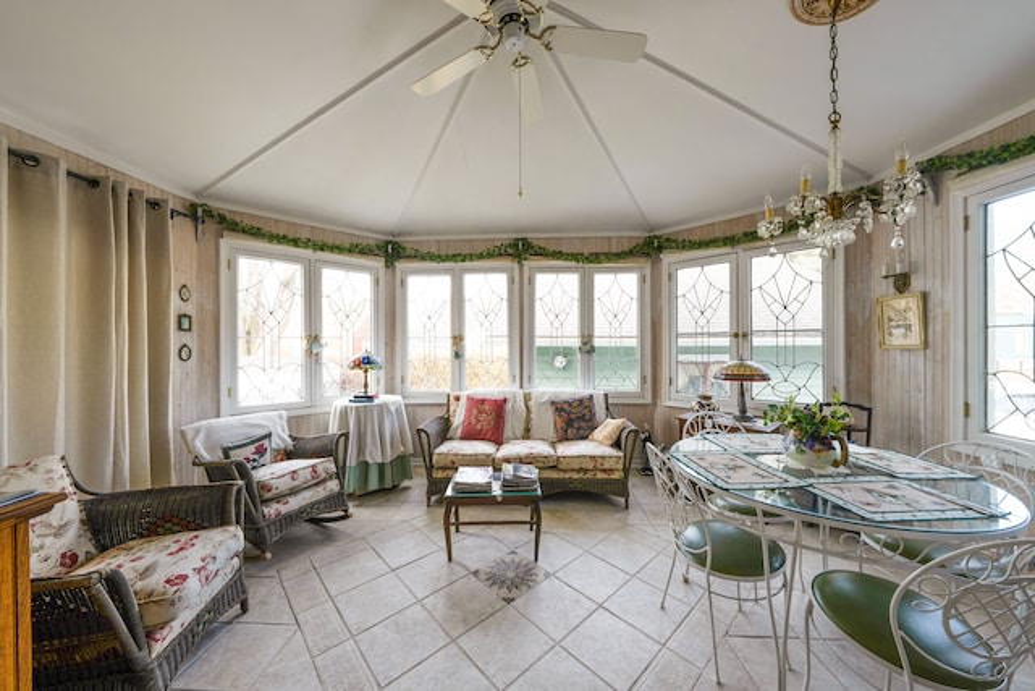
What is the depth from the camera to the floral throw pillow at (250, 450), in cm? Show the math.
Opposite edges: (223, 458), (272, 445)
Real size parallel to the image plane ≈ 36.9 cm
Size in the image = √((272 - 223)² + (458 - 445)²) = 51 px
Focal length ≈ 350 px
Distance from the camera = focal length × real size / size in the image = 350 × 36.9 / 51 = 253.2 cm
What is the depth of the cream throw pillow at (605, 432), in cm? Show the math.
Opposite edges: (624, 418), (607, 446)
Real size parallel to the image plane ≈ 30.9 cm
Size in the image = √((624 - 607)² + (446 - 418)²) = 33 px
Distance from the camera = focal length × real size / size in the image = 350 × 30.9 / 33 = 327.7 cm
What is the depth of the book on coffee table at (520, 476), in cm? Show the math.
Opposite edges: (501, 476), (538, 476)
Real size parallel to the image plane ≈ 24.6 cm
Size in the image = 538 - 501 = 37 px
Distance from the camera = focal length × real size / size in the image = 350 × 24.6 / 37 = 232.7 cm
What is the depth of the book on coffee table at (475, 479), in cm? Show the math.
Opposite edges: (452, 479), (493, 479)
Real size parallel to the image plane ≈ 26.5 cm
Size in the image = 493 - 452 = 41 px
Distance from the camera = focal length × real size / size in the image = 350 × 26.5 / 41 = 226.2 cm
